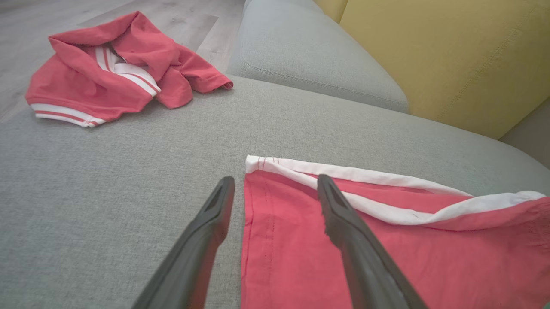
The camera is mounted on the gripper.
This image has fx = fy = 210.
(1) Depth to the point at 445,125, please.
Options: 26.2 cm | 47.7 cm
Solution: 47.7 cm
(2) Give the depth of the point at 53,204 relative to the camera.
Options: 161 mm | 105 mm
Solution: 161 mm
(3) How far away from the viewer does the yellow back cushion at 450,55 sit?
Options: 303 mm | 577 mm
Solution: 577 mm
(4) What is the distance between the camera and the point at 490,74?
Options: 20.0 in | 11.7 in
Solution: 20.0 in
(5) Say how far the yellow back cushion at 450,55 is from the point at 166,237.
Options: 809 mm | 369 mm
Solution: 809 mm
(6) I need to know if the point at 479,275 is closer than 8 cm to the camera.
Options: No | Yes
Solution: No
